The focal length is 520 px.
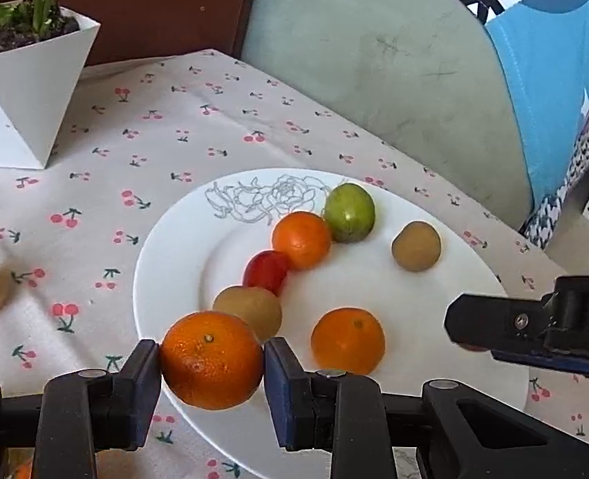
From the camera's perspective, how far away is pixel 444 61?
39.3 centimetres

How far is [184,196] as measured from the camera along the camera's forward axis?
0.28 m

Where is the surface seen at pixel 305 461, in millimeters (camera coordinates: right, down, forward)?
(6, 85, 188)

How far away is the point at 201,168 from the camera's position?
329mm

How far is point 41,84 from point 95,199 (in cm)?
7.4

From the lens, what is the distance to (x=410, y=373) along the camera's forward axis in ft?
0.80

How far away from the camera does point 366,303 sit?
0.891ft

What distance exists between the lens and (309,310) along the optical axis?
0.26m

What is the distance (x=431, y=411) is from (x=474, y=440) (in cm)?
1.6

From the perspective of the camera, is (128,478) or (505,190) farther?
(505,190)

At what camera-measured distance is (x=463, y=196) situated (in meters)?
0.38

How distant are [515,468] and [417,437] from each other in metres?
0.03

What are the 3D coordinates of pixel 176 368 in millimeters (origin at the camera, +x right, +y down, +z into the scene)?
(-32, 36, 136)

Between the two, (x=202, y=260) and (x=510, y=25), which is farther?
(x=510, y=25)

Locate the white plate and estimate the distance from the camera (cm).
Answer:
(422, 314), 27.5 cm

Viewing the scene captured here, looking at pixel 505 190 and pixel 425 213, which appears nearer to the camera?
pixel 425 213

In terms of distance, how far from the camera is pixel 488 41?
0.36m

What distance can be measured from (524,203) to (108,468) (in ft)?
1.23

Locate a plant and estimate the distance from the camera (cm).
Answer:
(8, 95), 23.9 cm
